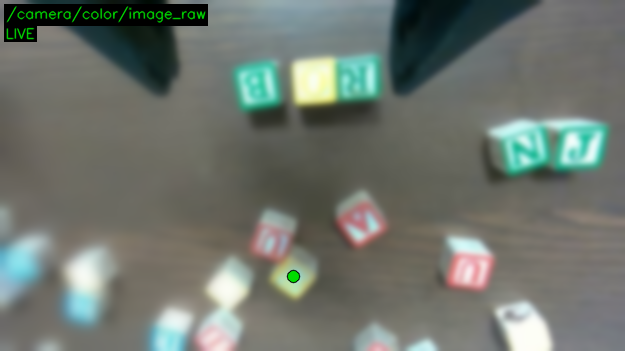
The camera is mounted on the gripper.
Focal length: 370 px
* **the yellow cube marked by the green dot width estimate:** 3.1 cm
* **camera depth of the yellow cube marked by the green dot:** 31.4 cm
